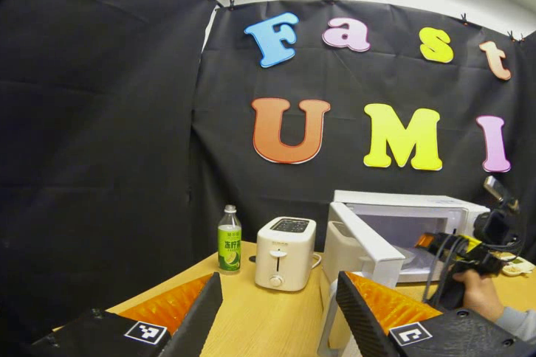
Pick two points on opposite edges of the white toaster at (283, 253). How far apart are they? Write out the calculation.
Physical span ~ 12.2 cm
Opposite edges: (257, 251), (313, 256)
Span in the image = sqrt((313 - 257)**2 + (256 - 251)**2) = 56 px
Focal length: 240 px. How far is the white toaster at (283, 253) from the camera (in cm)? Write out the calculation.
Distance from the camera = focal length * physical span / span in the image = 240 * 12.2 / 56 = 52.3 cm
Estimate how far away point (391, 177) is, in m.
0.847
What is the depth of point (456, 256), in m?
0.279
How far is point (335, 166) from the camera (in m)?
0.873
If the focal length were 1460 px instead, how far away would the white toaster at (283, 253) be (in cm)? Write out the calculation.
Distance from the camera = focal length * physical span / span in the image = 1460 * 12.2 / 56 = 318.1 cm
